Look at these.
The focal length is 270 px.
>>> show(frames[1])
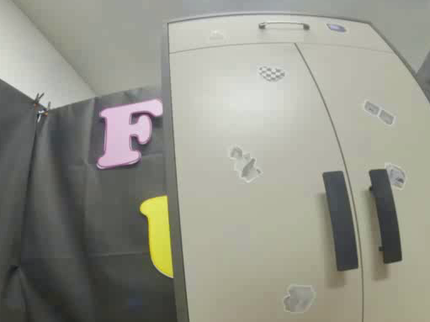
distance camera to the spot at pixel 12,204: 786 millimeters
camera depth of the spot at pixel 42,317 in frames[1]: 669 millimeters
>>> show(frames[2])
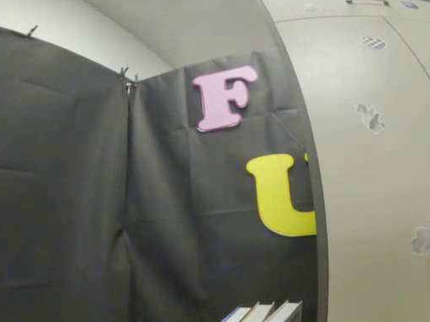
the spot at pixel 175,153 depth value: 1081 millimeters
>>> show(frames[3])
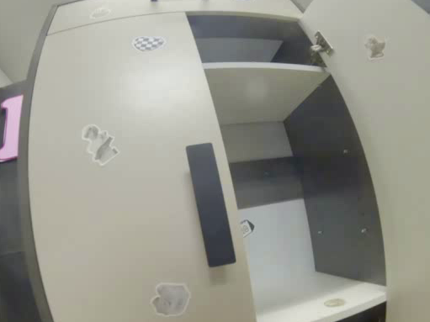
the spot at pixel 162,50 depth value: 388 millimeters
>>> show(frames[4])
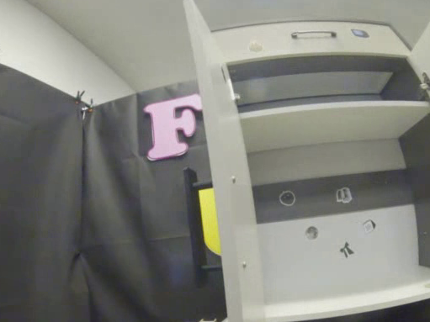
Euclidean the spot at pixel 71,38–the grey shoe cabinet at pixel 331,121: 2200 millimeters
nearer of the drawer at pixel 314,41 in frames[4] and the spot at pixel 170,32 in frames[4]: The drawer at pixel 314,41 in frames[4]
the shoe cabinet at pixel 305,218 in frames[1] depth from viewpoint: 356 millimeters
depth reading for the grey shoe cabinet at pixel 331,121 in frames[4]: 592 millimeters
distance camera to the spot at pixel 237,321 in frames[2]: 455 millimeters
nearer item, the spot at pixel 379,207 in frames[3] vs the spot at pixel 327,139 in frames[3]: The spot at pixel 379,207 in frames[3]
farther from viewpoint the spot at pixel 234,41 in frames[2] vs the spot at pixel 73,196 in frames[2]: The spot at pixel 234,41 in frames[2]
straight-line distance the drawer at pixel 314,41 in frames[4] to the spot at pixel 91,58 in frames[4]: 2111 millimeters
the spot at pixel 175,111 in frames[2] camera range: 1155 millimeters
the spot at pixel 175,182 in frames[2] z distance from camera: 1032 millimeters
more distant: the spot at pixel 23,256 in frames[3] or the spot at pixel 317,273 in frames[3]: The spot at pixel 23,256 in frames[3]
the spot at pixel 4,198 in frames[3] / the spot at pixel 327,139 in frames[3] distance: 987 millimeters
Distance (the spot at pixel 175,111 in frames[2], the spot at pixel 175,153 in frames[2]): 227 millimeters
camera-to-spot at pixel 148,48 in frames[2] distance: 2364 millimeters
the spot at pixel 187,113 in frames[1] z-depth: 454 millimeters
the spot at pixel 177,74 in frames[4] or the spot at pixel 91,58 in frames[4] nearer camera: The spot at pixel 91,58 in frames[4]
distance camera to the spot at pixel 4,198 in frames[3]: 713 millimeters
